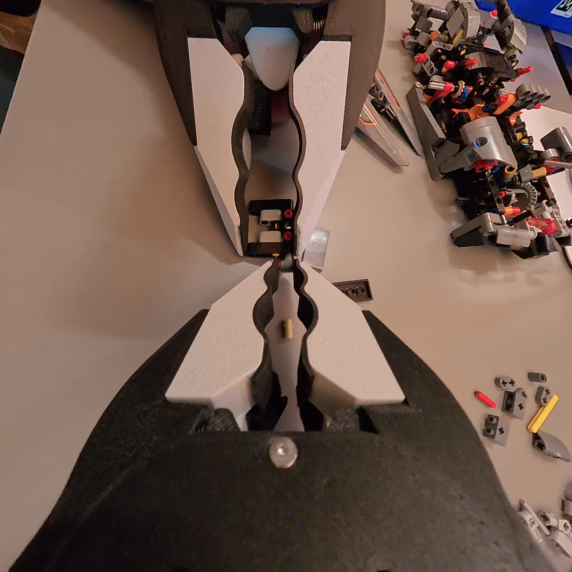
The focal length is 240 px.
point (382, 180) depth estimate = 207mm.
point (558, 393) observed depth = 193mm.
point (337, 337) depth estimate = 82mm.
